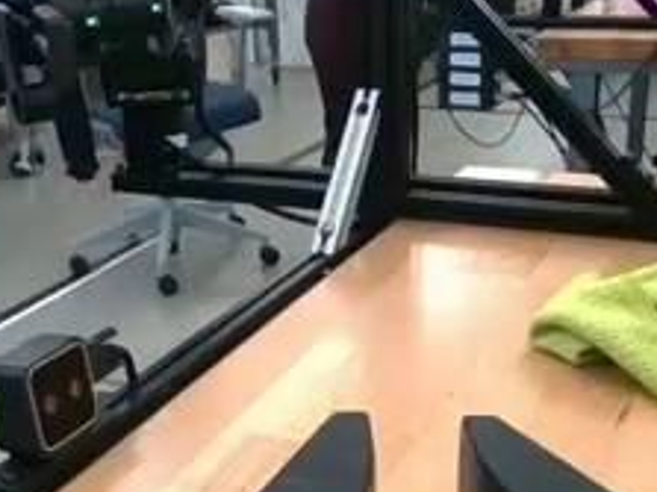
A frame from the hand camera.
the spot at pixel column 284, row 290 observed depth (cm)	66.4
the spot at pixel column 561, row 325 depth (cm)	53.9
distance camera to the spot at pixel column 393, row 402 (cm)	50.7
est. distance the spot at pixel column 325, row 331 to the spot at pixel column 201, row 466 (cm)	16.5
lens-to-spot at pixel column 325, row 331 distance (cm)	59.8
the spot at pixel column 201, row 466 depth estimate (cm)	45.4
